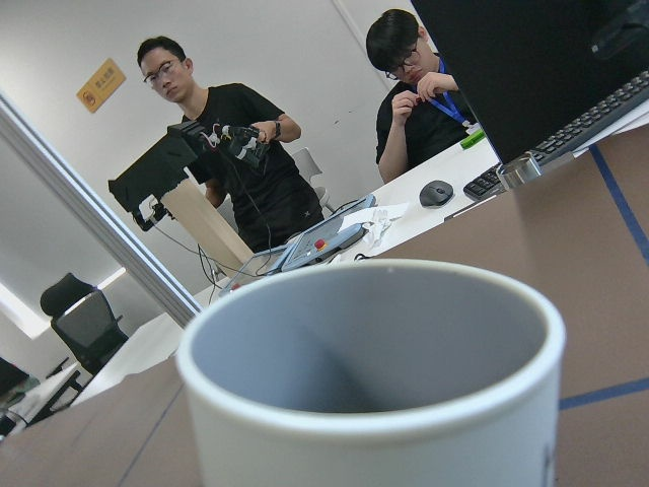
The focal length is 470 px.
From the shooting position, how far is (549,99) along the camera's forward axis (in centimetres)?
66.1

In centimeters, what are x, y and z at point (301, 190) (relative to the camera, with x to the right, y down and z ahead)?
(-10.3, -22.0, 199.6)

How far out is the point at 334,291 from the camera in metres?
0.142

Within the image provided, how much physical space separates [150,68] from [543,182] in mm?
1560

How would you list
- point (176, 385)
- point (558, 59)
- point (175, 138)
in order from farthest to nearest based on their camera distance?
point (175, 138), point (176, 385), point (558, 59)

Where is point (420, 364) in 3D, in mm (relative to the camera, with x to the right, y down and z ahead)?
(29, 37, 143)

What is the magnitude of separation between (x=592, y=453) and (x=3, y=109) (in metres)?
0.982

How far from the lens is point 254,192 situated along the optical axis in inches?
77.25

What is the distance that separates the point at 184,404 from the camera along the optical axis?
0.841 metres

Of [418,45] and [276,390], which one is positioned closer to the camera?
[276,390]

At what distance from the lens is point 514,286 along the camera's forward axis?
117mm

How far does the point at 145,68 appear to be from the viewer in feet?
5.758

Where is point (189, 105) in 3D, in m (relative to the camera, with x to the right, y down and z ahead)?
(-0.549, -0.550, 1.883)

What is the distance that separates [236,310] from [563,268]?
0.443 metres

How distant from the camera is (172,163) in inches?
61.89

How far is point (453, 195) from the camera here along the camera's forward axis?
107.6 cm

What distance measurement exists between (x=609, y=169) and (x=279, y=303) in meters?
0.567

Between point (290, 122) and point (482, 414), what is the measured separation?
2.014 meters

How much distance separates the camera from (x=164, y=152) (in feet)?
5.110

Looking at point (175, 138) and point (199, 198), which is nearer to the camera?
point (175, 138)

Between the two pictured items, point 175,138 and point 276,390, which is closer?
point 276,390

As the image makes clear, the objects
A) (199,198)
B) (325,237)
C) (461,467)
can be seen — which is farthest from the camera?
(199,198)

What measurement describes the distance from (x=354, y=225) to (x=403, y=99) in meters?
0.567
